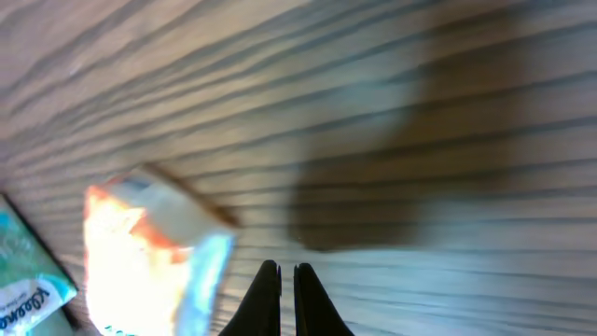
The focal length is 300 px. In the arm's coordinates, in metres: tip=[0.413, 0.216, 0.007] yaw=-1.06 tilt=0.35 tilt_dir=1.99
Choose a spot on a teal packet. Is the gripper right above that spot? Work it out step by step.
Teal packet: at (38, 289)
Where the gripper would land: (308, 252)
Offset right in the image: about -0.152 m
Offset up in the image: about -0.059 m
Image right, in the arm's axes = (cos(yaw), sin(yaw)) = (cos(-1.06), sin(-1.06)) = (0.489, -0.872)
Image up, in the arm's axes = (-sin(yaw), cos(yaw)) = (0.872, 0.489)
Move = offset right * image right + offset up * image up = -0.152 * (0.489, -0.872) + (-0.059) * (0.872, 0.489) = (-0.126, 0.104) m
New position = tip + move = (0.413, 0.216) + (-0.126, 0.104) = (0.287, 0.320) m
Length of the move = sqrt((-0.126)^2 + 0.104^2) = 0.163 m
Lined up (within 0.02 m)? 0.163 >= 0.02, so no
